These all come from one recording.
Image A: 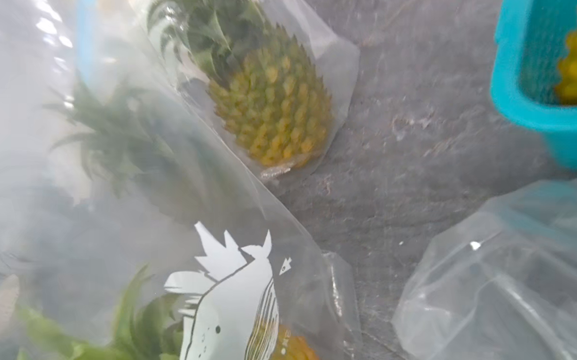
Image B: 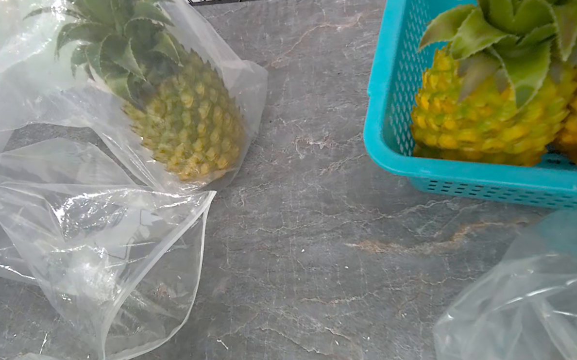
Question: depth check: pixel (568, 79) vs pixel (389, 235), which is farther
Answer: pixel (389, 235)

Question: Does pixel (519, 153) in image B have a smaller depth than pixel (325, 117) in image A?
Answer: yes

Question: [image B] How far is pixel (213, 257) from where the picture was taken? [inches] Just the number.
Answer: 14.4

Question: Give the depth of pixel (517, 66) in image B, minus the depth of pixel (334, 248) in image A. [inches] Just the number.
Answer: -5.3

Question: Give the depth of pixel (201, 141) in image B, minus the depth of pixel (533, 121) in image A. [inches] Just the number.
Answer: 5.3

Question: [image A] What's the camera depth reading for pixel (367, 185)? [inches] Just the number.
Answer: 13.6

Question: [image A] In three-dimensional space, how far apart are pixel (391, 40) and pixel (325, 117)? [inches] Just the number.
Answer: 5.7

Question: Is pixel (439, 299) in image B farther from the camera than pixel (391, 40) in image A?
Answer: no

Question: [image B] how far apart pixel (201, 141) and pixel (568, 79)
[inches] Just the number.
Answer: 11.1

